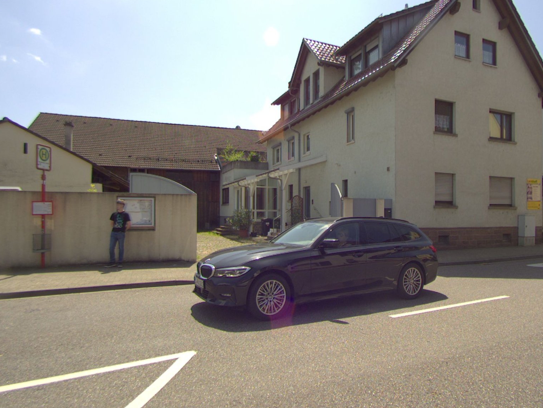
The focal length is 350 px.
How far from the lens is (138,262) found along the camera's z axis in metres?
10.2

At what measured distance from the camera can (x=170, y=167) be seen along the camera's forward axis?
91.2 ft

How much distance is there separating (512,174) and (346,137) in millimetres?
7919

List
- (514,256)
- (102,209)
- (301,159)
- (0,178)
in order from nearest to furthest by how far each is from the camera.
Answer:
(102,209), (514,256), (0,178), (301,159)

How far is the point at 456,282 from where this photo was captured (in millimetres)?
7545

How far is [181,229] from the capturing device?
1066cm

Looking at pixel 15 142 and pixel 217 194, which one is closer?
pixel 15 142

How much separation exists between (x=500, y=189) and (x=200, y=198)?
2128 centimetres

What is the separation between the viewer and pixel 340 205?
1273 centimetres

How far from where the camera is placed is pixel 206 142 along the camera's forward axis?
107ft

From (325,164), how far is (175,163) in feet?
48.7

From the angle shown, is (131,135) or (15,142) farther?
(131,135)

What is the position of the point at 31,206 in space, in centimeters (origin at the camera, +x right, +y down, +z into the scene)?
(-608, 7, 919)

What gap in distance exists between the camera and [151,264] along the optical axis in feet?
33.2

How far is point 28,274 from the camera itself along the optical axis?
27.4 ft

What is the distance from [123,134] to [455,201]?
90.0 ft

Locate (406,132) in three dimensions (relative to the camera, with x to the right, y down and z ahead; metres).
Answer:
(5.34, -2.72, 13.60)

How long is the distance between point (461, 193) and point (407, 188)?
292 centimetres

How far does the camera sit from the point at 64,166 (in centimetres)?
1725

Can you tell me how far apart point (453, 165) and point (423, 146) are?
1.76m

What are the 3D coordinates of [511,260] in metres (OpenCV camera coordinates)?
(8.00, 1.82, 11.27)

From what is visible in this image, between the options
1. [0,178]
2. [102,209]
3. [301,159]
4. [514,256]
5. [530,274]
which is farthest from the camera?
[301,159]

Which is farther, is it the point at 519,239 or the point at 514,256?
the point at 519,239
